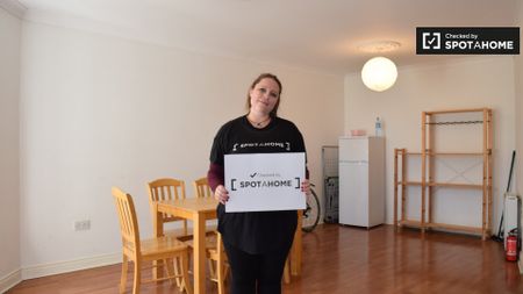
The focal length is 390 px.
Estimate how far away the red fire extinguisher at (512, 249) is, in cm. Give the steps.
Edge pixels: (511, 232), (511, 261)
Real size ≈ 28.6 cm
Apparent size = 261 − 232 = 29 px
Depth = focal length × real size / apparent size = 390 × 28.6 / 29 = 384.6 cm
